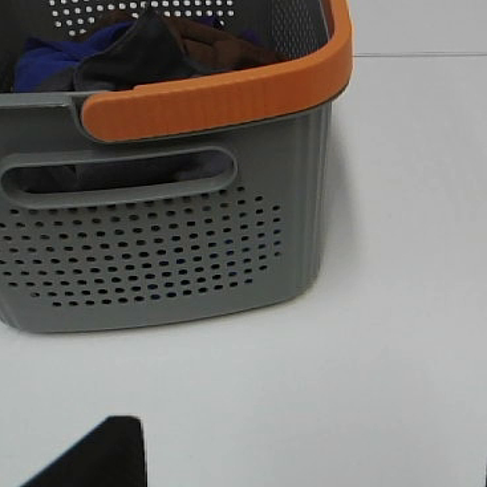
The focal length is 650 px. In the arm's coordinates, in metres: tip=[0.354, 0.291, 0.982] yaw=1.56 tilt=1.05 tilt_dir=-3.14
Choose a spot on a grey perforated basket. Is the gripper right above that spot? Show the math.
Grey perforated basket: pixel (143, 250)
Where the gripper would land: below the picture
Offset right in the picture: about -0.101 m
Offset up in the picture: about 0.213 m
Picture right, in the arm's axes = (cos(yaw), sin(yaw)) = (cos(1.56), sin(1.56)) = (0.011, 1.000)
Picture up, in the arm's axes = (-sin(yaw), cos(yaw)) = (-1.000, 0.011)
Move = offset right * picture right + offset up * picture up = -0.101 * (0.011, 1.000) + 0.213 * (-1.000, 0.011) = (-0.214, -0.099) m
Goal = tip + move = (0.354, 0.291) + (-0.214, -0.099) = (0.140, 0.192) m
Distance to move = sqrt((-0.214)^2 + (-0.099)^2) = 0.236 m
Lined up (within 0.02 m)? 0.236 >= 0.02, so no
